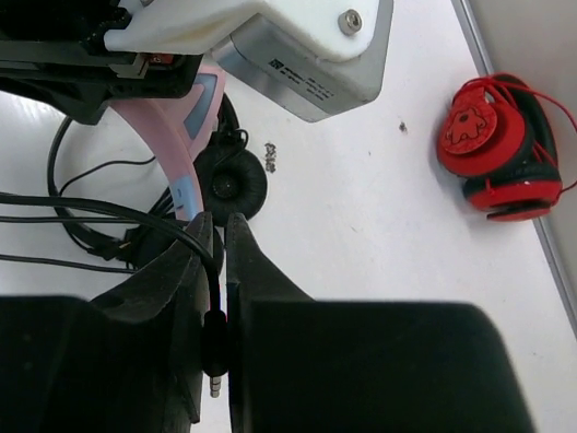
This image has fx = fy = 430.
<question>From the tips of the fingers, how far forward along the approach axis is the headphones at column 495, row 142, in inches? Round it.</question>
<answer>8 in</answer>
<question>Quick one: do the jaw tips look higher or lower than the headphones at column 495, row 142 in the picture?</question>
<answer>Lower</answer>
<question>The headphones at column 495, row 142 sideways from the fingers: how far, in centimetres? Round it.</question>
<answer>Right 26 cm</answer>
